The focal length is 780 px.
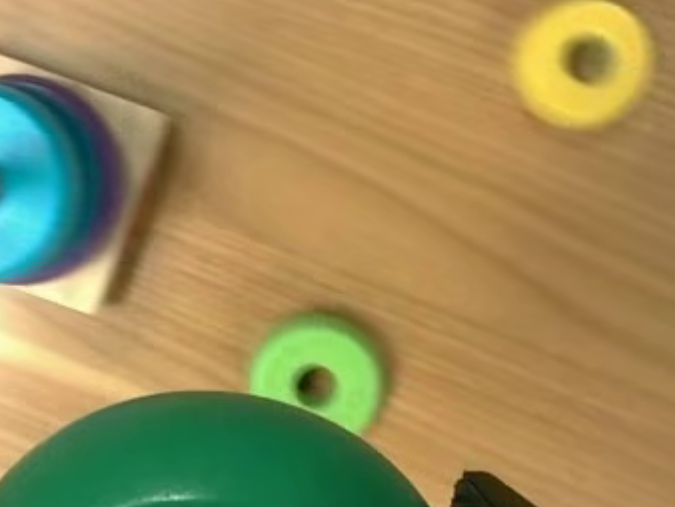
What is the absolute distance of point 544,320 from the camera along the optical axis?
33.1 centimetres

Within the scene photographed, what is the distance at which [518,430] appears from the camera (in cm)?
33.6

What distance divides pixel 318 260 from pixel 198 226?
50 mm

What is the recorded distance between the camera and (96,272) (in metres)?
0.288

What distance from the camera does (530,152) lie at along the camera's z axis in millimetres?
321

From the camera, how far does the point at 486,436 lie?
33.5cm

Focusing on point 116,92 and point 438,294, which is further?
point 438,294

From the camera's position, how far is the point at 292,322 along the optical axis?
312 millimetres

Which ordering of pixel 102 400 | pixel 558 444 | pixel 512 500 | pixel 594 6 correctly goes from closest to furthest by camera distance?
pixel 512 500, pixel 594 6, pixel 102 400, pixel 558 444

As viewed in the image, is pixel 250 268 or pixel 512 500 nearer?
pixel 512 500

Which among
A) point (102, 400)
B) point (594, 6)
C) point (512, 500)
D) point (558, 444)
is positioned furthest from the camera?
point (558, 444)

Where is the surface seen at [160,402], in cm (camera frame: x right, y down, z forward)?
(-2.0, 1.7, 8.5)

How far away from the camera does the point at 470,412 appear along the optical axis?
333 mm

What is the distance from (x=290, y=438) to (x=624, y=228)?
27.5 centimetres

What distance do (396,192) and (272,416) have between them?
239 mm

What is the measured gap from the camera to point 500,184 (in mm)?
322

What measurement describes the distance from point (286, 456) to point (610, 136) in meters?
0.276

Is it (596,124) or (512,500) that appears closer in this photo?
(512,500)

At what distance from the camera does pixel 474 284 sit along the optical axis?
326mm

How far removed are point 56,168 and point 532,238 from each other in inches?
7.50

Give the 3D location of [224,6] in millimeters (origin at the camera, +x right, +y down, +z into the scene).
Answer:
(-44, -98, 301)

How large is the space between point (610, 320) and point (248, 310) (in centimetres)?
14.5

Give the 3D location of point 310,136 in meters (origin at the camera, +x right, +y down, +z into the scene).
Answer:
(-0.011, -0.047, 0.311)
